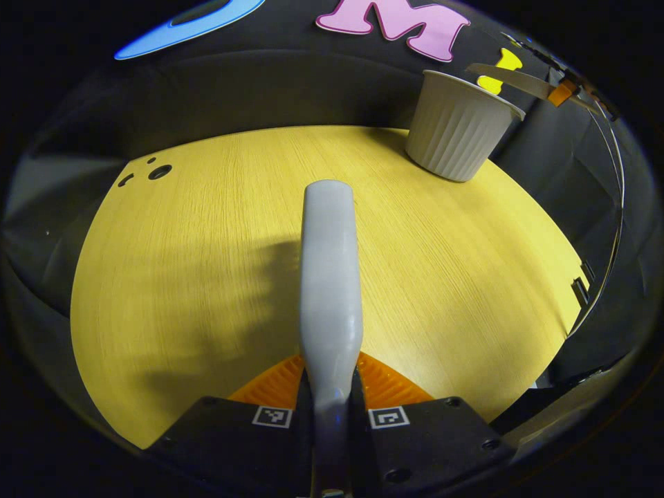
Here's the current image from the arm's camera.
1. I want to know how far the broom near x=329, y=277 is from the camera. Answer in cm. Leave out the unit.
12.1
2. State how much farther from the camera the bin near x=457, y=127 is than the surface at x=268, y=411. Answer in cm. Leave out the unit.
26.0
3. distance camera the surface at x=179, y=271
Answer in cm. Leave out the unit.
21.5
